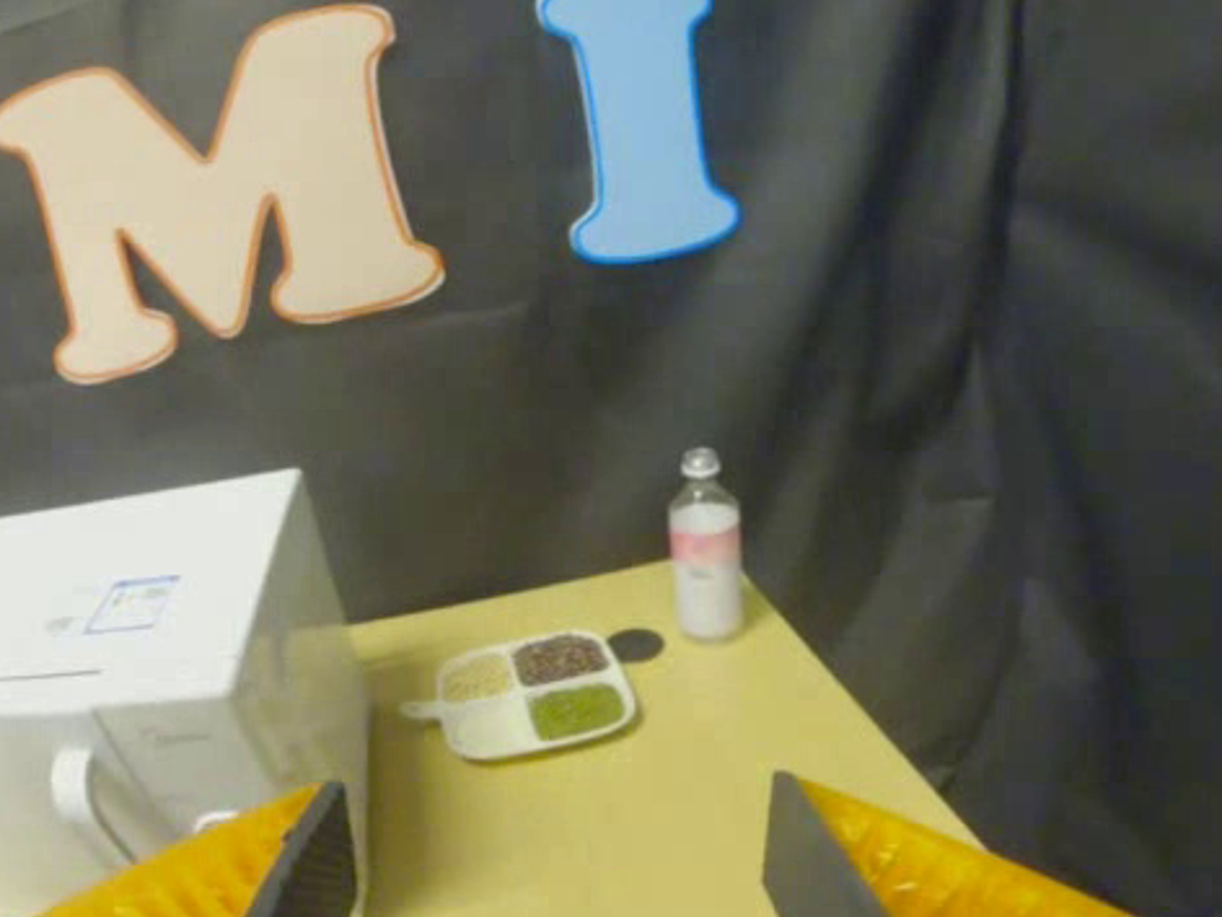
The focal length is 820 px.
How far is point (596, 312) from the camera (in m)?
0.703
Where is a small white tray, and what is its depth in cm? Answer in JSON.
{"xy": [485, 718], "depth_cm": 60.3}
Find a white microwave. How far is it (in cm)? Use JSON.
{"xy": [60, 679], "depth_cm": 34.2}
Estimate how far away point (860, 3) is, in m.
0.629
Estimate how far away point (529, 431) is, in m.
0.728
